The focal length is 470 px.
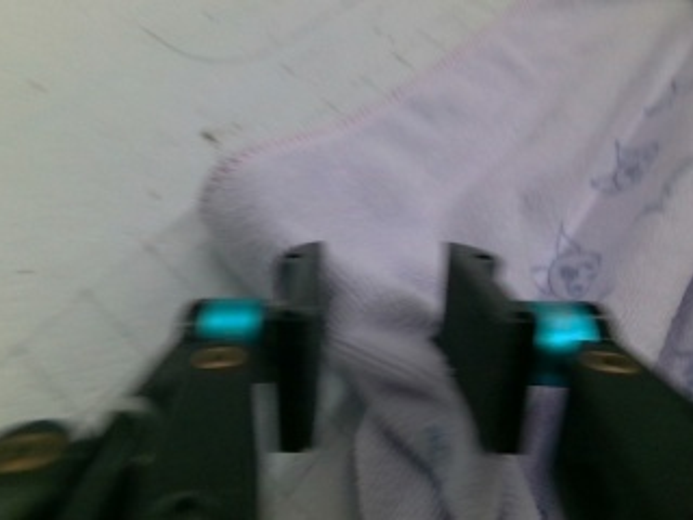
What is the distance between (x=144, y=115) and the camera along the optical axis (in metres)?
0.142

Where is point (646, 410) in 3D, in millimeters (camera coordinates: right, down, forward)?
(38, 19, 60)

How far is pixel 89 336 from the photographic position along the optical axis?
0.112m

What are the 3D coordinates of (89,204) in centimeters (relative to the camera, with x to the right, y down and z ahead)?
(-7.0, -1.5, 12.7)

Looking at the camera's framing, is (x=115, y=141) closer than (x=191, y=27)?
Yes

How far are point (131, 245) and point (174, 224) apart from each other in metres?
0.013

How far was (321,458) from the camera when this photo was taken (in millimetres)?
90

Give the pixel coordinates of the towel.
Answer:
[484, 196]

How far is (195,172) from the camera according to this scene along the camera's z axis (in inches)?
5.36

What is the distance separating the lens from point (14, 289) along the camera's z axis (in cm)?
11.4

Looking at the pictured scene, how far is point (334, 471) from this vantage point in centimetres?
9.1

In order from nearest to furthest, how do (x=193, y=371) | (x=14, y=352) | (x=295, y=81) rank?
(x=193, y=371) → (x=14, y=352) → (x=295, y=81)

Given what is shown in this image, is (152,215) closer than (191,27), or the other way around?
(152,215)

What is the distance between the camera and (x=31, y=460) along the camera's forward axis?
0.054m

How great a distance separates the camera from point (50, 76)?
0.143m

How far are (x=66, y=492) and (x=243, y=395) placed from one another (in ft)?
0.073

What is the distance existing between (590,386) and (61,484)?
0.219 feet

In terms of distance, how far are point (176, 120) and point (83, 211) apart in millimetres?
40
